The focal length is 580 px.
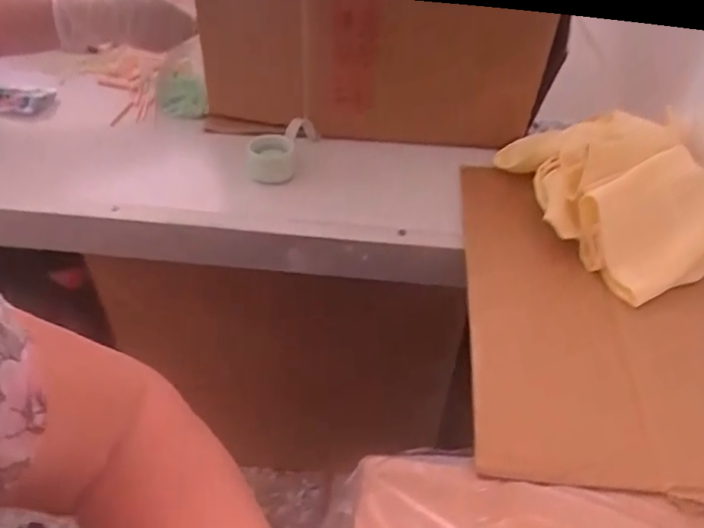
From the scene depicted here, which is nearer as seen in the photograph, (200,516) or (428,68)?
(200,516)

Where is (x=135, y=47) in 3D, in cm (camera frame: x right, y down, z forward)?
(-27.4, -27.4, 73.8)

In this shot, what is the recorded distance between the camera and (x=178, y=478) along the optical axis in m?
0.256

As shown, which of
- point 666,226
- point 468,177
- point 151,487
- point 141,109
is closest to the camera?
point 151,487

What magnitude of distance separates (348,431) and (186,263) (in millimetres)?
321

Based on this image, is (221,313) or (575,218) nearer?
(575,218)

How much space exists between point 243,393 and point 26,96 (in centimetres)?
43.4

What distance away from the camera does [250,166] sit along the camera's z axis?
0.613 metres

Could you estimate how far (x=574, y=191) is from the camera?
20.02 inches

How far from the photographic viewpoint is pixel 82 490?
0.914 ft

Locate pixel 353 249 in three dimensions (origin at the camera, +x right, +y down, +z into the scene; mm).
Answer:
(2, -14, 552)

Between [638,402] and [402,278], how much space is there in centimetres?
23.2

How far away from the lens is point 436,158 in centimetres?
63.2

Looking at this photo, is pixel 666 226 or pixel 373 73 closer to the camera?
pixel 666 226

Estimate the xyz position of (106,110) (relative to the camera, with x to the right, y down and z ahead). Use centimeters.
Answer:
(-29.7, -18.6, 70.8)

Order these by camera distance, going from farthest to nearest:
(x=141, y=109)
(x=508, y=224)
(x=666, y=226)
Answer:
(x=141, y=109), (x=508, y=224), (x=666, y=226)

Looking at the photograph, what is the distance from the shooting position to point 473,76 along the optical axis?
72.4cm

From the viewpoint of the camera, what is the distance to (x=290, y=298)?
61.1 centimetres

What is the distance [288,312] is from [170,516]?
38.2cm

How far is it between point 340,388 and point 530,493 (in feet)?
1.116

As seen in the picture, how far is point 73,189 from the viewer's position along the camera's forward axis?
2.651 ft

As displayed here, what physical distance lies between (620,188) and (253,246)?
1.113ft

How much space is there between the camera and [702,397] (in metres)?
0.456
